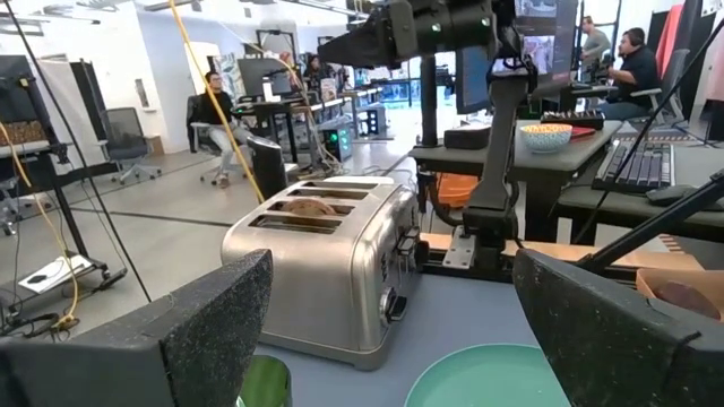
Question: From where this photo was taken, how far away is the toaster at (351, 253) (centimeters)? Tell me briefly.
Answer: Maybe 45.6 centimetres.

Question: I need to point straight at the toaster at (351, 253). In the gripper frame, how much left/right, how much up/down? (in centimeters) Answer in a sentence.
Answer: Move the gripper 2.8 centimetres to the left and 15.4 centimetres down.

